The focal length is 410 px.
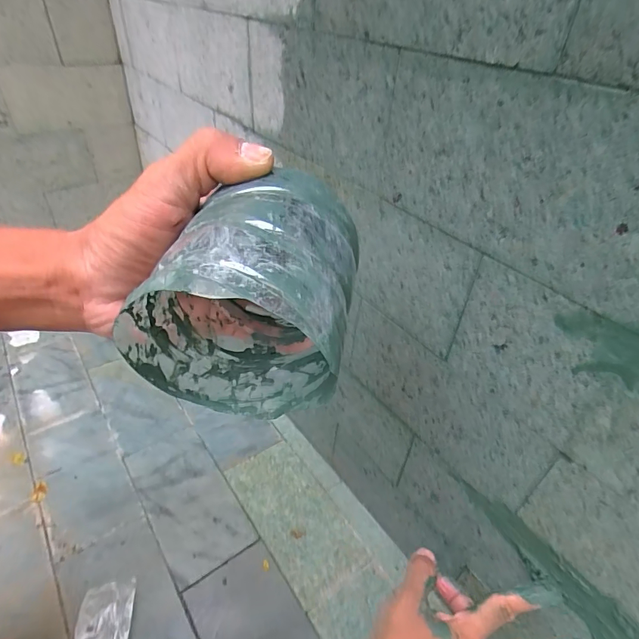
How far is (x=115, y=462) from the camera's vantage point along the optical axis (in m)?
0.560

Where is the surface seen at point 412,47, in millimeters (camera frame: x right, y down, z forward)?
(58, -170, 255)

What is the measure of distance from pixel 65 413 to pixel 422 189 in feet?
2.006

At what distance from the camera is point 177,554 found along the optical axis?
48.1 cm

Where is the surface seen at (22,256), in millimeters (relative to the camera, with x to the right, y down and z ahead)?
(-140, -30, 193)

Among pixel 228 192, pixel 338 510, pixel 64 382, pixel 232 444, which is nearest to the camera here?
pixel 228 192

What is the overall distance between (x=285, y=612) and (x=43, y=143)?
83.5cm

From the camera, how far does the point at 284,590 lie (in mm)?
455

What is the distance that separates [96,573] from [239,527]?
16.2 centimetres

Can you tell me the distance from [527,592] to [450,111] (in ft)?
1.147

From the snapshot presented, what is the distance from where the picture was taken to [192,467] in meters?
0.563

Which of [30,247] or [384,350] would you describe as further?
[384,350]

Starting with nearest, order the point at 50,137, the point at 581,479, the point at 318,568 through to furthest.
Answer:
1. the point at 581,479
2. the point at 318,568
3. the point at 50,137

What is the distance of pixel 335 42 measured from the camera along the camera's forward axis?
0.308m

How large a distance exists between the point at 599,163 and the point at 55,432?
2.269 ft

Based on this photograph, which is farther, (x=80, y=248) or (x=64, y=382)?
(x=64, y=382)

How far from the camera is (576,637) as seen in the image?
0.315 metres

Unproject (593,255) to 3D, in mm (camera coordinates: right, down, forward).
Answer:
(143, -34, 214)

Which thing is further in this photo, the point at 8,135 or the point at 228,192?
the point at 8,135

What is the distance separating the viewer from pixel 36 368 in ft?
2.241

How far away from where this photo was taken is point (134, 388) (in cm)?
64.1

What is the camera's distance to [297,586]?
459 millimetres
